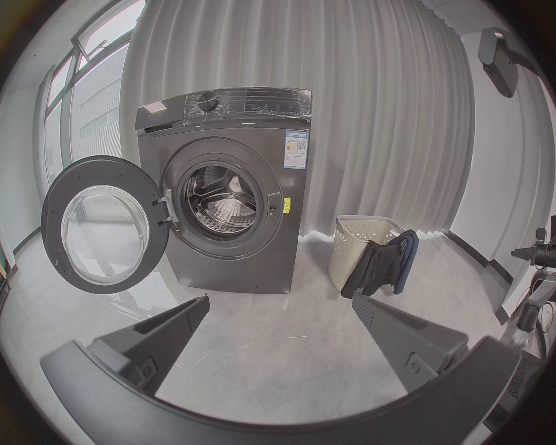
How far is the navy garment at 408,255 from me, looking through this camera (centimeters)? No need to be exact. 59
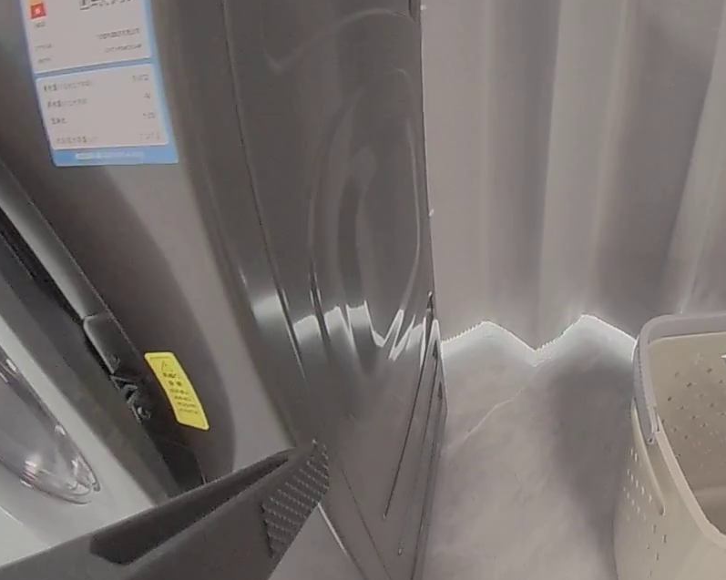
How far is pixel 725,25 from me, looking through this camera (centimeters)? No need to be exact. 45
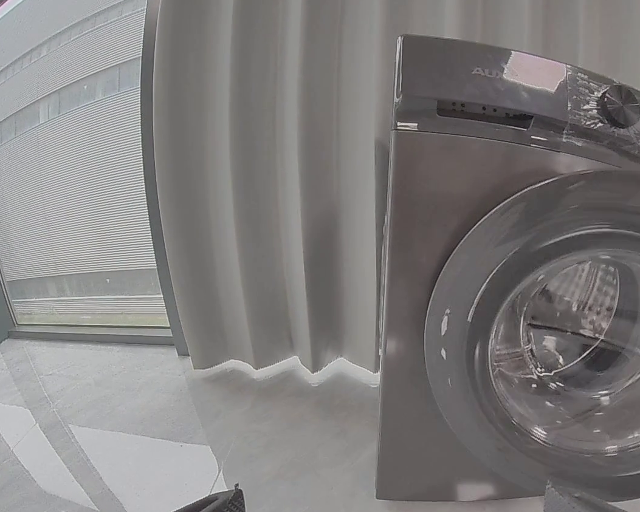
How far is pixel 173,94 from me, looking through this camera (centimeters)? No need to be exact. 93
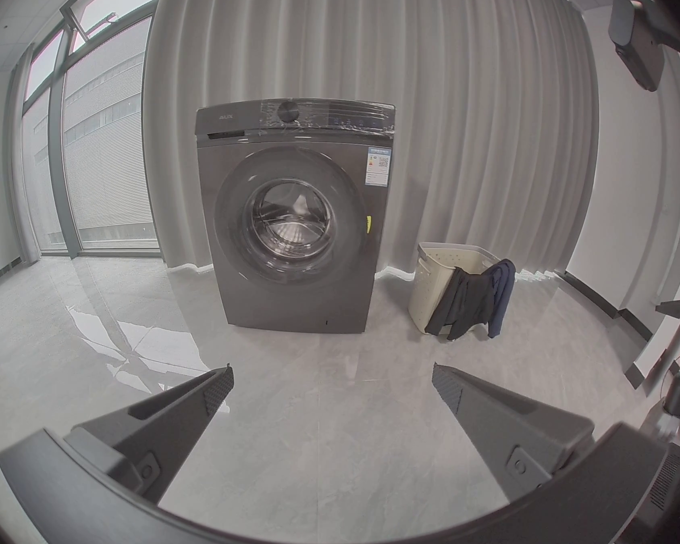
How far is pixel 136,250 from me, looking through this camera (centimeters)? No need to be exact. 137
